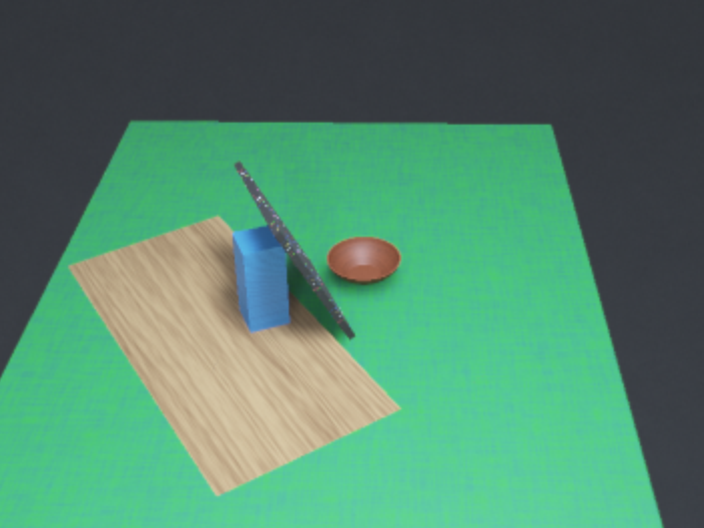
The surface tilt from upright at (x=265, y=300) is 0°.
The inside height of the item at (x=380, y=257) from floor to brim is 0.024 meters.
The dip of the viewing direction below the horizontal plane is 36°.
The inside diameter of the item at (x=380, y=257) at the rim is 0.084 meters.
